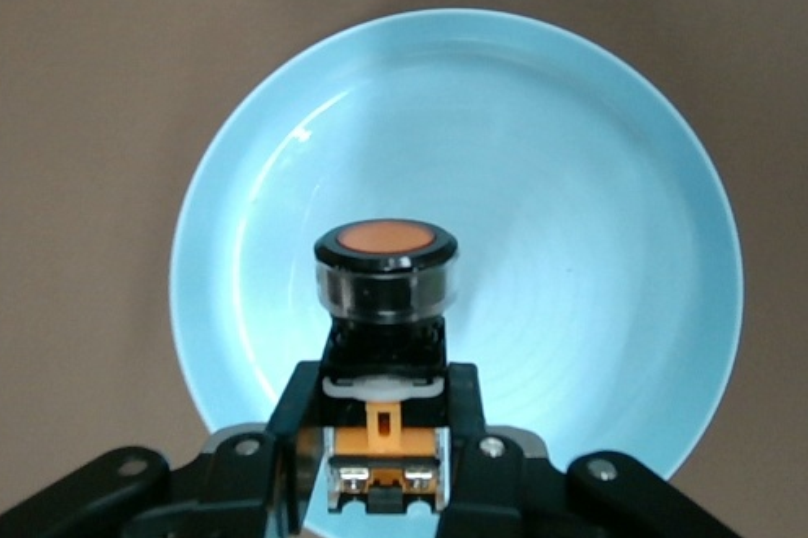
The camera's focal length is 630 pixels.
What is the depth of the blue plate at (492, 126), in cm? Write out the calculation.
Physical span ≈ 17.9 cm
Edges: (184, 202), (738, 262)
Span in the image = sqrt((738 - 184)^2 + (262 - 202)^2) = 557 px
Distance = focal length * physical span / span in the image = 630 * 17.9 / 557 = 20.2 cm
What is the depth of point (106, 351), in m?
0.230
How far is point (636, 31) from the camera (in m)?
0.214
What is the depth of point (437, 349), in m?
0.141
